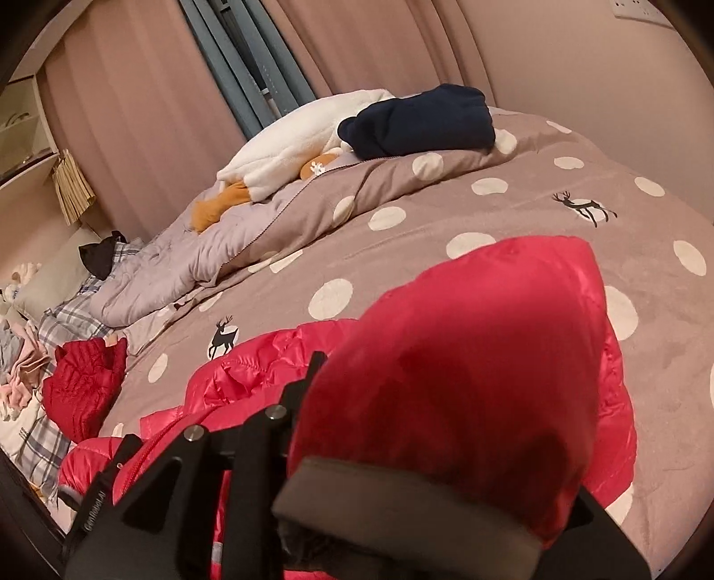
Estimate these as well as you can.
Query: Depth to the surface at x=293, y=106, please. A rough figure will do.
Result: Roughly 0.95 m
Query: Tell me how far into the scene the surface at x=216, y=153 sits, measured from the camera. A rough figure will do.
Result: Roughly 1.04 m
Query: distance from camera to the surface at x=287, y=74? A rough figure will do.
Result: Roughly 0.85 m
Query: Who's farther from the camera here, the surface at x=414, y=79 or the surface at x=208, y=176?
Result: The surface at x=208, y=176
